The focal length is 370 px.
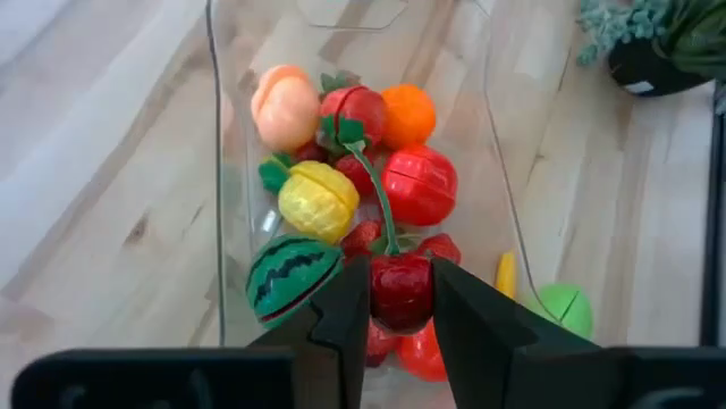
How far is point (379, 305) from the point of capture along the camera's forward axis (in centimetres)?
9.8

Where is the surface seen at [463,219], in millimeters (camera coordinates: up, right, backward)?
(-10, 80, -304)

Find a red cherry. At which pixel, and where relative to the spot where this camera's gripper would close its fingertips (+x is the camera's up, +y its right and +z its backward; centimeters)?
(399, 289), offset (-0.2, -0.1, 1.2)

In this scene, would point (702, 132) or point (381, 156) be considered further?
point (702, 132)

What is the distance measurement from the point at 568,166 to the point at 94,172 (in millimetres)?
391

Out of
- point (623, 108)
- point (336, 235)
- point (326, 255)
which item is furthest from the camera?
point (623, 108)

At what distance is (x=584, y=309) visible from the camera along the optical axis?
0.256 metres

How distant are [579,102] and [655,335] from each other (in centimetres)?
22.5

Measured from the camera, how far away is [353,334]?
0.220ft

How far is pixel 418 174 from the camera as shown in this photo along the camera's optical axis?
0.243 meters

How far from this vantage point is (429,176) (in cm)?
24.5

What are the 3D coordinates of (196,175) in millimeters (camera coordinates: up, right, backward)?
(24, -125, -271)

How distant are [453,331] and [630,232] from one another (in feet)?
1.099

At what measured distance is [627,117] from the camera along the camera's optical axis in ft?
1.237

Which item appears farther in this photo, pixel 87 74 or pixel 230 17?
pixel 230 17

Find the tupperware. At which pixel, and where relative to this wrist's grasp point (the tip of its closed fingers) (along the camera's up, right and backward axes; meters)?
[227, 170], offset (0.047, -0.115, -0.167)

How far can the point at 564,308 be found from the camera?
0.820ft

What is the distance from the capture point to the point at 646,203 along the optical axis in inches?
13.68

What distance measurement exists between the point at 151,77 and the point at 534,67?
0.354 meters
